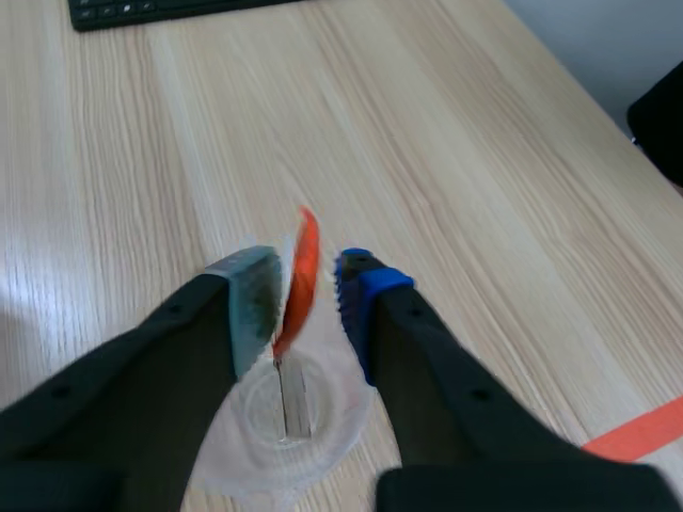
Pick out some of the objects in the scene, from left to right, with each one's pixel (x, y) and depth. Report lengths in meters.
- clear plastic cup: [245, 456]; 0.252 m
- red tape strip: [647, 433]; 0.272 m
- black object: [655, 121]; 0.465 m

